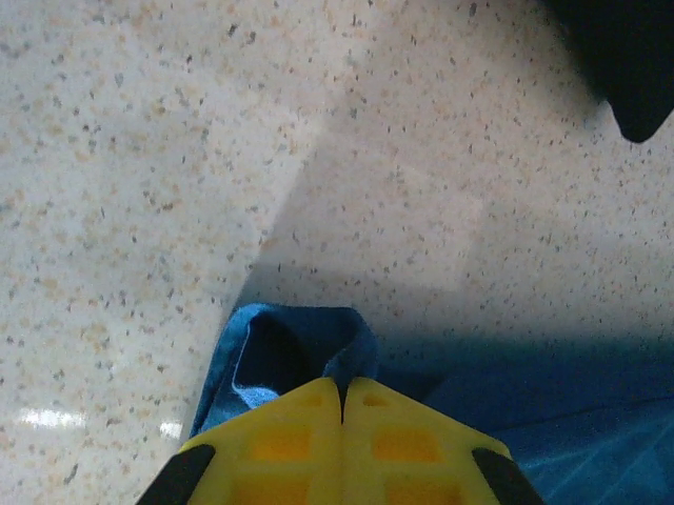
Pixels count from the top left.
In camera coordinates, point (324, 162) has a depth of 16.1 centimeters.
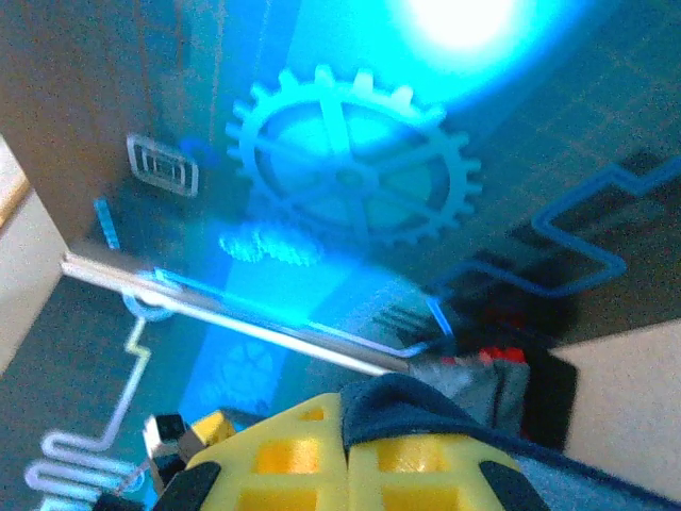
In camera coordinates, point (351, 404) has a depth of 8.2 centimeters.
